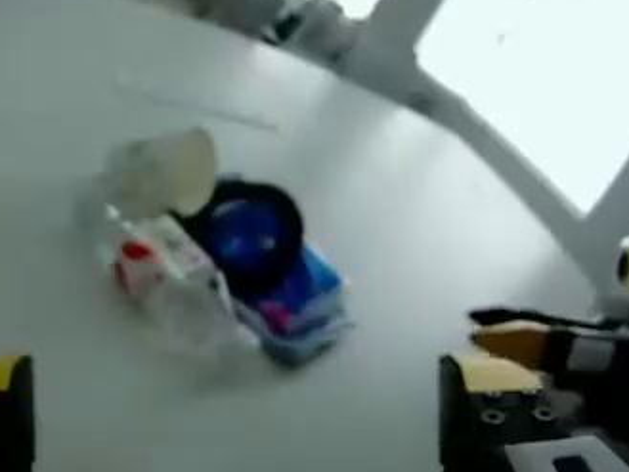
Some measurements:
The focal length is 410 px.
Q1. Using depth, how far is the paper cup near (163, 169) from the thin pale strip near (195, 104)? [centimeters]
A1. approx. 32.4 cm

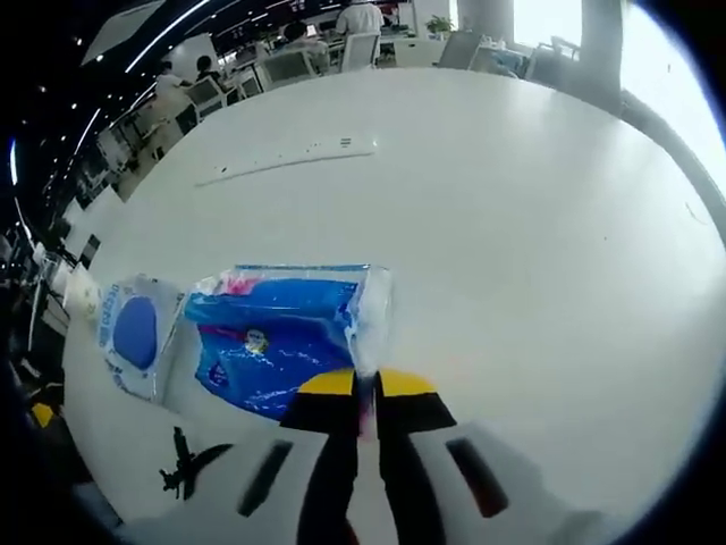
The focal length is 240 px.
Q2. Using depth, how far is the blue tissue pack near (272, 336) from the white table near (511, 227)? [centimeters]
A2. approx. 19.0 cm

